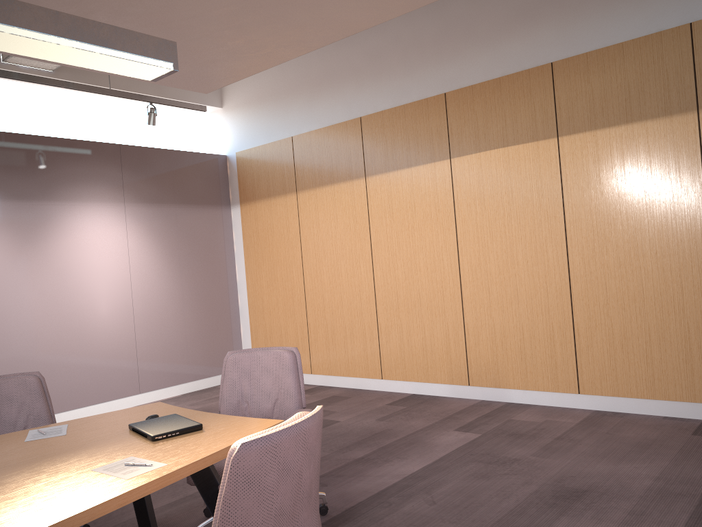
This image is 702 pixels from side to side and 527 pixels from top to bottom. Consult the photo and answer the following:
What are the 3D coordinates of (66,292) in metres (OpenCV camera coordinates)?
(-3.04, 0.31, 6.49)

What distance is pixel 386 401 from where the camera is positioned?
6.19 meters

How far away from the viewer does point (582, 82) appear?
203 inches

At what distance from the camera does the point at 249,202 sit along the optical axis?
8.00m

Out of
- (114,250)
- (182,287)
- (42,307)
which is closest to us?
(42,307)

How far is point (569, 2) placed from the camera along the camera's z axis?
5206 millimetres

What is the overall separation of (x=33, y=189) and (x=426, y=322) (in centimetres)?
430

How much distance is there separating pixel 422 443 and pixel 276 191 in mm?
4030

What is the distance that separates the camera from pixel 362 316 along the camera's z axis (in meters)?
6.86

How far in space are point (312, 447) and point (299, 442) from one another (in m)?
0.10

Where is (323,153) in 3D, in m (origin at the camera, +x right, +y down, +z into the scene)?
(-0.32, -1.29, 7.11)

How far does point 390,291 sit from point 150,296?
2.90 meters

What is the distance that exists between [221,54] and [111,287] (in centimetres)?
339

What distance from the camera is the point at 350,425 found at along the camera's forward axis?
5.39 m

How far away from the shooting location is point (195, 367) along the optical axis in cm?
766

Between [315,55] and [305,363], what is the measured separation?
145 inches

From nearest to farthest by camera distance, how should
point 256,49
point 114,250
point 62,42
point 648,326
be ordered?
1. point 62,42
2. point 256,49
3. point 648,326
4. point 114,250

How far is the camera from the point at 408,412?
5.68 metres

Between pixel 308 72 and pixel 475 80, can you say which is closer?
pixel 475 80

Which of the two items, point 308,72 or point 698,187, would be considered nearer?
point 698,187

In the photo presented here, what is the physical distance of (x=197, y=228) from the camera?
7.81 meters

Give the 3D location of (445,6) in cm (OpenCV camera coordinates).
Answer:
(93, -252, 598)
